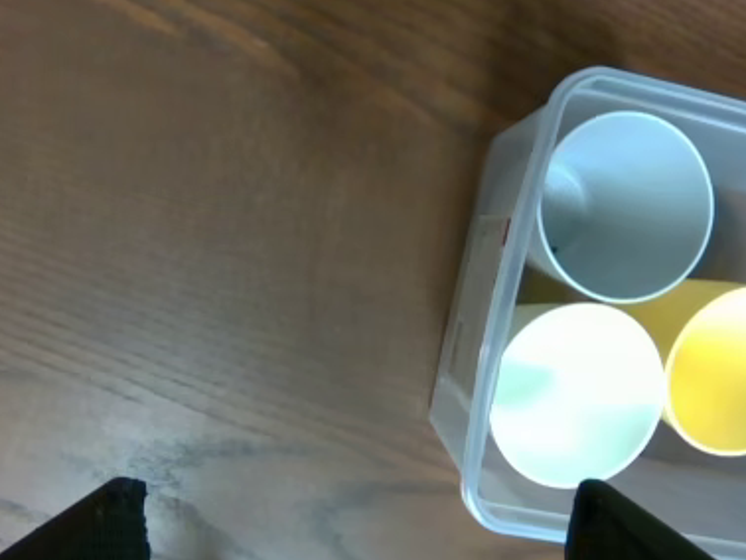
Q: Tell me which way, left or right, the TCP should go for the white cup at (583, 385).
A: right
Q: What about the yellow cup at (741, 336), within 10 centimeters of the jaw tips?
A: no
Q: How far past the fingertips, in the pointing direction, is the white cup at (583, 385)?
A: 15.1 centimeters
